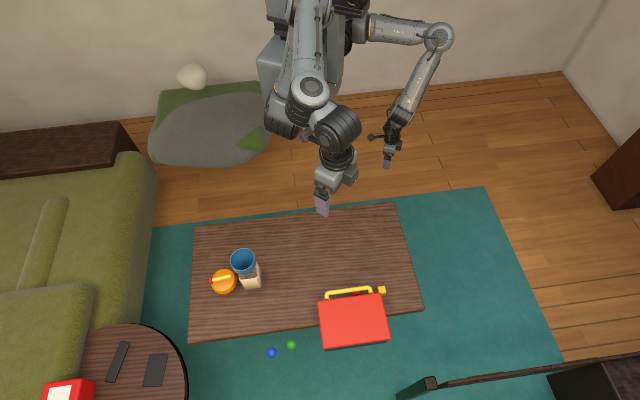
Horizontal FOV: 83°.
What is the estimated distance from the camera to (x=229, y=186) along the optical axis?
2867 mm

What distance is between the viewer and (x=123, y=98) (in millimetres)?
3113

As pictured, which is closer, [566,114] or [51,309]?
[51,309]

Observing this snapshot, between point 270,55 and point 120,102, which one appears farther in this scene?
point 120,102

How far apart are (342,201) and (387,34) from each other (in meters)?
1.621

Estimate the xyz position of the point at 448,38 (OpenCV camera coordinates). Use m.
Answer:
(0.429, -0.539, 1.207)

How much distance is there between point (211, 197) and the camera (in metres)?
2.814

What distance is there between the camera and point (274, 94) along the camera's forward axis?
0.985 m

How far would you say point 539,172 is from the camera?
286.9cm

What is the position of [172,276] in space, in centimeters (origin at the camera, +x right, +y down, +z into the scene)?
(-99.9, 51.8, 244.9)

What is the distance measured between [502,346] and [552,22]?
267.8 cm

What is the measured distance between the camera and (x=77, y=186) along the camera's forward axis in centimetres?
228.2

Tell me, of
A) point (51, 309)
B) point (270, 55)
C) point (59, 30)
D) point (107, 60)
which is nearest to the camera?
point (270, 55)

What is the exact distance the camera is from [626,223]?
2.608 metres

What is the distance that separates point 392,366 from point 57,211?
7.159ft

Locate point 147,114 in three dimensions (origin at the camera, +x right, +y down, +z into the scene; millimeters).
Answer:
(-1571, -779, 3292)

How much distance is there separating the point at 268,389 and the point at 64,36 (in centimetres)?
279.3

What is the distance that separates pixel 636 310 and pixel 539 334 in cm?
67.8

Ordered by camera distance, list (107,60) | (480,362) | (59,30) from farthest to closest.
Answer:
(107,60)
(59,30)
(480,362)

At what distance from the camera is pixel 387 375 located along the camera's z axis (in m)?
2.092

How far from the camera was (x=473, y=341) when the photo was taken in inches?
85.85

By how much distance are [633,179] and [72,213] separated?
3646 millimetres

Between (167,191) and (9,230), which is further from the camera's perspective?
(167,191)
